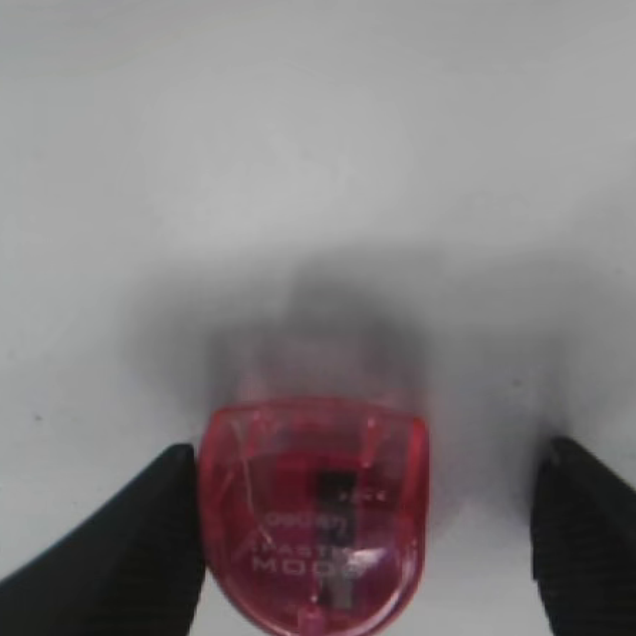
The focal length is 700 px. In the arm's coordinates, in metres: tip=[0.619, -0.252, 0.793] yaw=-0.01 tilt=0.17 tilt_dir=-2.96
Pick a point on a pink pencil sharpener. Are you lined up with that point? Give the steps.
Pink pencil sharpener: pixel (314, 521)
Spot straight below the gripper: (364, 462)
Offset right in the picture: about -0.005 m
Offset up in the picture: about 0.001 m
Picture right, in the arm's axes = (cos(yaw), sin(yaw)) = (cos(-0.01), sin(-0.01)) = (1.000, -0.010)
Picture up, in the arm's axes = (-sin(yaw), cos(yaw)) = (0.010, 1.000)
Move = offset right * picture right + offset up * picture up = -0.005 * (1.000, -0.010) + 0.001 * (0.010, 1.000) = (-0.005, 0.001) m
Target = tip + move = (0.619, -0.252) + (-0.005, 0.001) = (0.614, -0.251) m
Length of the move = sqrt((-0.005)^2 + 0.001^2) = 0.005 m
Lined up (within 0.02 m)? 0.005 < 0.02, so yes
